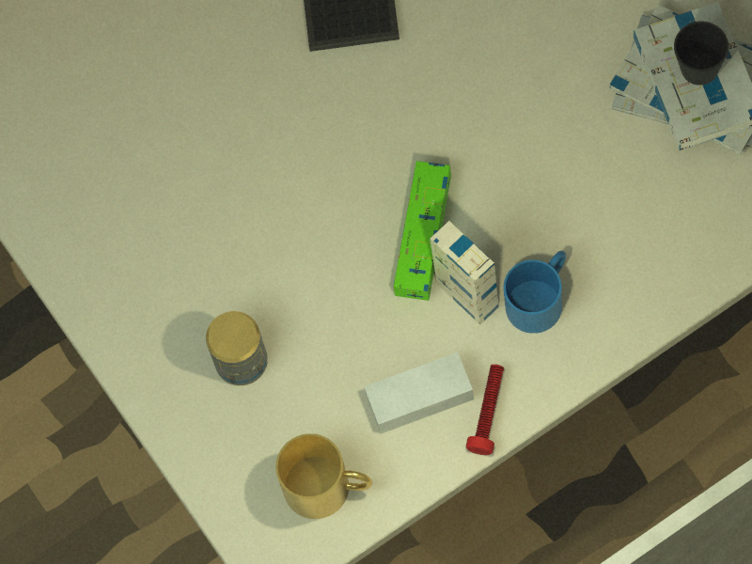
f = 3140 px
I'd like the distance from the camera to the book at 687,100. 4.39 m
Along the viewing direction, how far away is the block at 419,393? 4.28 m
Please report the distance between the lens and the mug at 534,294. 4.36 m
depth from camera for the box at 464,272 4.19 m
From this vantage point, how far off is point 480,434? 4.27 m
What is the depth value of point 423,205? 4.38 m
